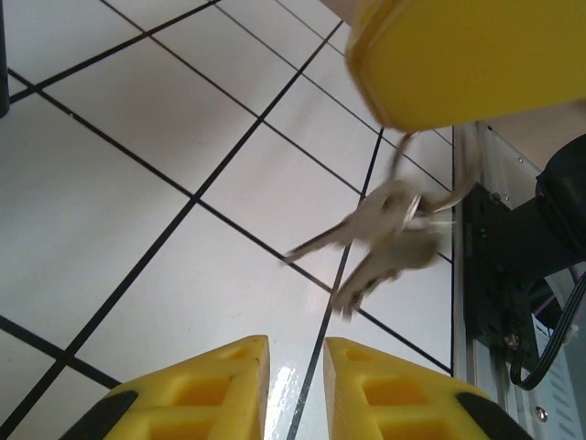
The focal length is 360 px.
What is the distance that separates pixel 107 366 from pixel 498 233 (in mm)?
306

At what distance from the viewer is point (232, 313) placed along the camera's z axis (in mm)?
181

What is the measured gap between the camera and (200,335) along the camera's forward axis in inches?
6.58

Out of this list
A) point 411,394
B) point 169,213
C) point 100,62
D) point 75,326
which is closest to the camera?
point 411,394

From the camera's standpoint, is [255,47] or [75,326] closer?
[75,326]

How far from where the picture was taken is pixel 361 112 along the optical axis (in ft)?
1.199

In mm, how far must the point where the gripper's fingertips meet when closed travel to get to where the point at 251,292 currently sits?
101

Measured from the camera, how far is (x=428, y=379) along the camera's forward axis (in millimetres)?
68

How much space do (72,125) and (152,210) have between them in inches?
2.45

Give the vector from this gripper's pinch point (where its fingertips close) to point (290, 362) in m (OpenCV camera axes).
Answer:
(-0.002, 0.037, 0.089)

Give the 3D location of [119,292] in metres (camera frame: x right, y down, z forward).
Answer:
(-0.076, 0.031, 0.158)

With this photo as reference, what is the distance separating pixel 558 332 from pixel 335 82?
0.947ft

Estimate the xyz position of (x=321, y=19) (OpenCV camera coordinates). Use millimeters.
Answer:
(37, -248, 441)

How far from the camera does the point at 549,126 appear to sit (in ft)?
1.770

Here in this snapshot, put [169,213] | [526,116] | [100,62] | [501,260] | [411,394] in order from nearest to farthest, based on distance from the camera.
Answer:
[411,394]
[169,213]
[100,62]
[501,260]
[526,116]

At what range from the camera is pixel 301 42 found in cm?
37.9

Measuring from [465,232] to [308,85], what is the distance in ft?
0.662

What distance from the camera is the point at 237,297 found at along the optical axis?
0.613 feet

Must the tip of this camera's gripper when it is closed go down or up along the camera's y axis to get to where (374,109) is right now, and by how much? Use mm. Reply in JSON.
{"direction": "up", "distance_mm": 53}

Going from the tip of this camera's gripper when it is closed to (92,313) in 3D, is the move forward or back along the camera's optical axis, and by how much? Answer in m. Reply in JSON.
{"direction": "forward", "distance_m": 0.055}

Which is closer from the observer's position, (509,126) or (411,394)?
(411,394)

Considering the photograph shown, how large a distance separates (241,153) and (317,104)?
0.120 meters

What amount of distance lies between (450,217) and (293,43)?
0.769 ft

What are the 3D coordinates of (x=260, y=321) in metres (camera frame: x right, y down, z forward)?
(-0.016, 0.051, 0.187)

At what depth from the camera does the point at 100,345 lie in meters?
0.144

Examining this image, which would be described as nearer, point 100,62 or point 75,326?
point 75,326

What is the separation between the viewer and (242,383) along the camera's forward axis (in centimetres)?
6.7
